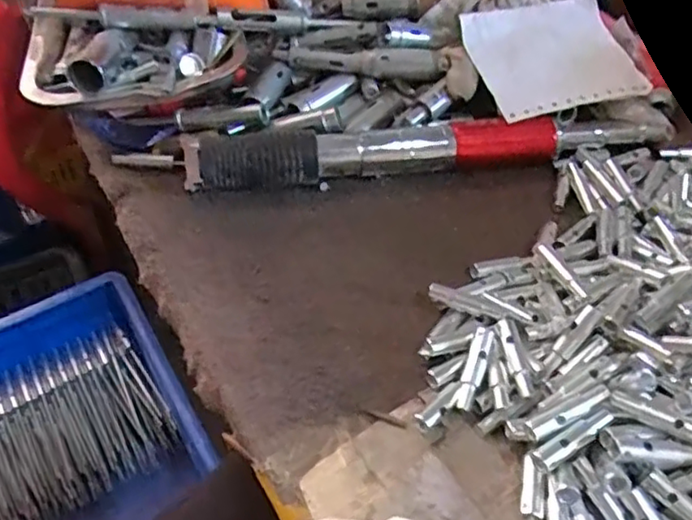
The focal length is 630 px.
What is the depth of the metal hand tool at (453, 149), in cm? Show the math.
Edge pixels: (183, 164), (672, 133)
Physical size parallel to the image plane: about 39.8 cm
Size in the image = sqrt((672 - 183)^2 + (164 - 133)^2) = 490 px
Depth = focal length * physical size / size in the image = 630 * 39.8 / 490 = 51.2 cm
